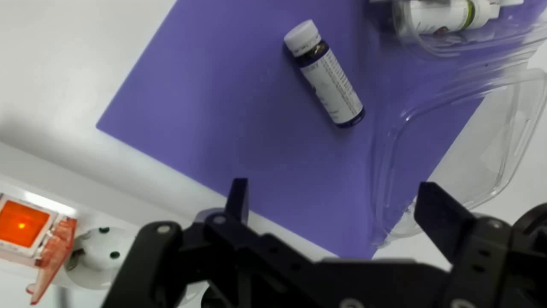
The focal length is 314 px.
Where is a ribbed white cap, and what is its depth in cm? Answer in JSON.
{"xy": [303, 38], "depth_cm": 20.0}
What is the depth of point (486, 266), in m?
0.087
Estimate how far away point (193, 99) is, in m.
0.206
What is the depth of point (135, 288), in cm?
8.2
